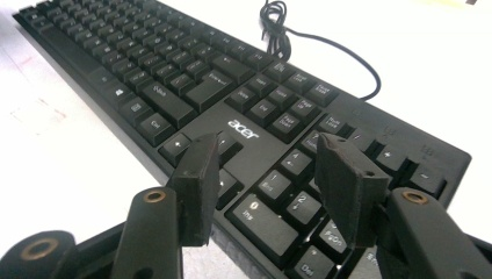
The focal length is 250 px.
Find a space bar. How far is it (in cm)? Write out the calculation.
Position in the image: (65, 48)
Edge pixels: (63, 58), (76, 44)
Size in pixels = √((76 - 63)² + (58 - 44)²) = 19 px
Real size ≈ 1.8 cm
Distance from the camera = focal length × real size / size in pixels = 250 × 1.8 / 19 = 23.7 cm
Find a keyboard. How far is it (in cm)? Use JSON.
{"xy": [180, 81], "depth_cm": 18.8}
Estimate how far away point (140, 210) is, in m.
0.062
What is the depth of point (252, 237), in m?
0.120
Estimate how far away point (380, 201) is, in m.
0.070
